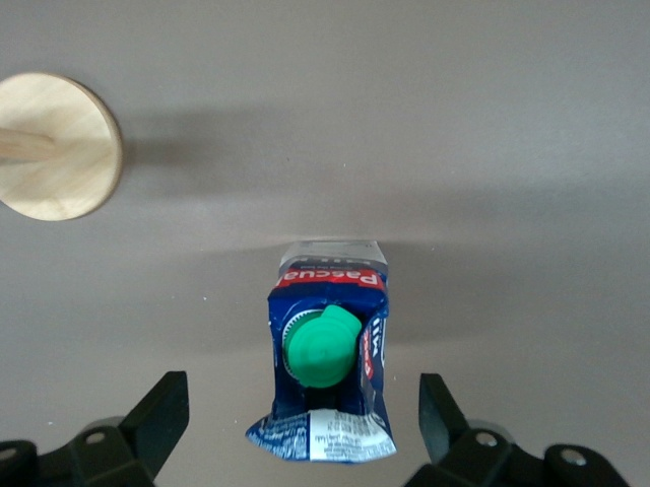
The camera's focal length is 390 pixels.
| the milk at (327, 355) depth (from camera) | 16.6 centimetres |
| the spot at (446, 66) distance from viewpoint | 32.9 centimetres |
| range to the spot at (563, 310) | 36.3 centimetres |
